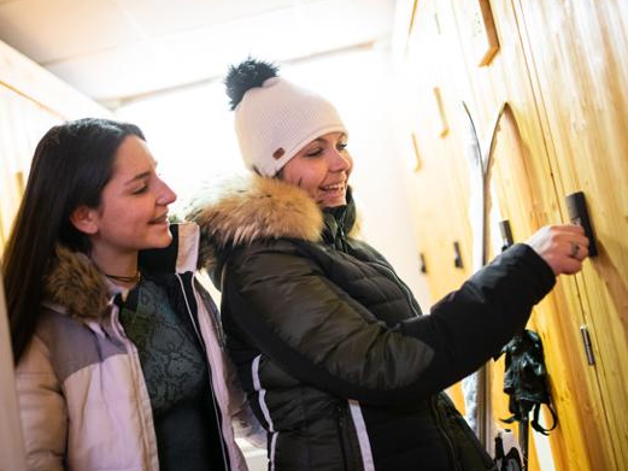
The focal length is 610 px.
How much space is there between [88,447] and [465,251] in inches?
75.7

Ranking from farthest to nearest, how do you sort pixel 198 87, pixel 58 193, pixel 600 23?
1. pixel 198 87
2. pixel 58 193
3. pixel 600 23

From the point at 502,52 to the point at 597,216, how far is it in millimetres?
617

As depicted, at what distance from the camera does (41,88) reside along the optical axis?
3.40 metres

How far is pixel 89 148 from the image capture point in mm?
1218

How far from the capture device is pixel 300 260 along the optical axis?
1093mm

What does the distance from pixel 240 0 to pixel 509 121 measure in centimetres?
204

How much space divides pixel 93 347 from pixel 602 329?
1.00 metres

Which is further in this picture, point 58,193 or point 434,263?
point 434,263

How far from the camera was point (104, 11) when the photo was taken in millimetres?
3034

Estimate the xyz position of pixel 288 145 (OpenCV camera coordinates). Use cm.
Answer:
(-6, -20, 136)

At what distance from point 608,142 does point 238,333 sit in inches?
29.5

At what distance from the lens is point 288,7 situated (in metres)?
3.44

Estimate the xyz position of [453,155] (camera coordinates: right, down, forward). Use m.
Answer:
(0.57, -0.32, 2.53)

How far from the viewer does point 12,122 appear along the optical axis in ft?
10.1

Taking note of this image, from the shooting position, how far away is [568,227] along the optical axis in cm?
102

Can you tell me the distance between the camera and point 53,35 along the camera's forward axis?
10.5ft

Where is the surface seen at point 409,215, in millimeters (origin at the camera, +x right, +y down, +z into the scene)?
(682, -147, 4432)

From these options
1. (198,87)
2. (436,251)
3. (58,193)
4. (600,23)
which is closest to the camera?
(600,23)

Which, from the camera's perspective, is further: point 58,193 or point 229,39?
point 229,39

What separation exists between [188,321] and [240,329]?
0.19 meters

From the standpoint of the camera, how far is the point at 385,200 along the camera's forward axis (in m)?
4.45

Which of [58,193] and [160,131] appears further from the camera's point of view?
[160,131]
